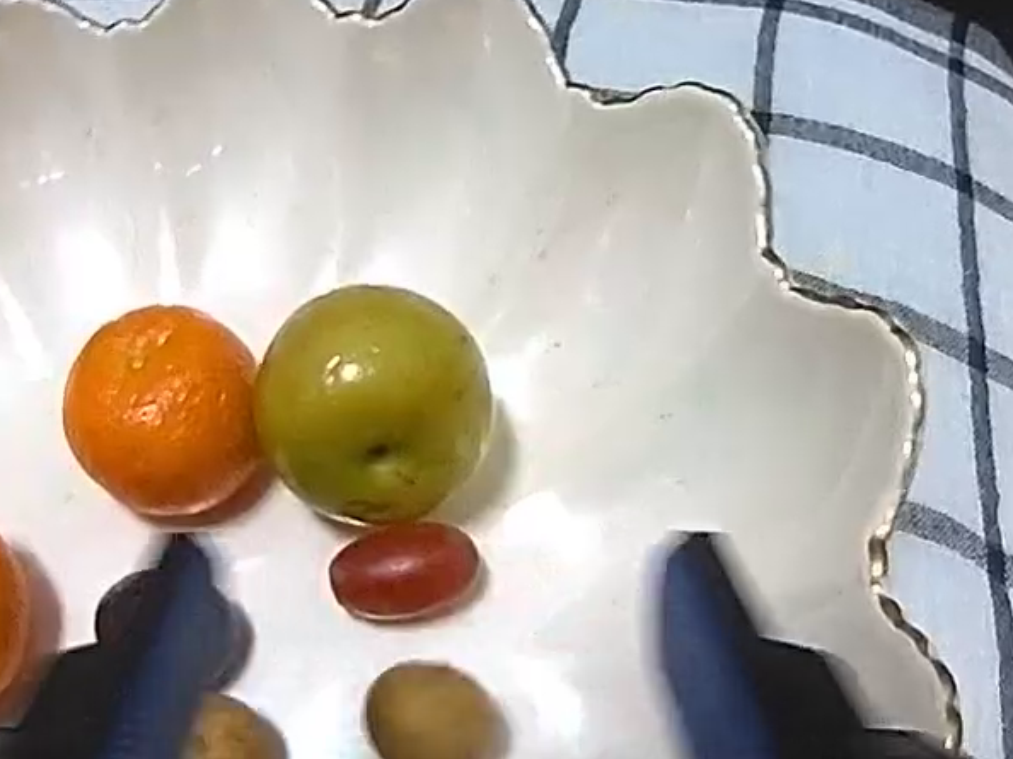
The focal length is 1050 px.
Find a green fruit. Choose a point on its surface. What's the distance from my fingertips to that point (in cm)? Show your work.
Where the fingertips would meet: at (444, 563), depth ≈ 12.9 cm
Green fruit: at (369, 403), depth ≈ 19.1 cm
Ahead = object depth - fingertip depth = 19.1 - 12.9 = 6.2 cm
Right of the fingertips ≈ -1.3 cm
Down from the fingertips ≈ -1.3 cm
Total distance = √(ahead² + right² + down²) = √(6.2² + (-1.3)² + (-1.3)²) = 6.5 cm
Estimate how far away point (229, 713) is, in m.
0.178
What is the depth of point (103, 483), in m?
0.214
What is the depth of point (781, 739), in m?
0.079
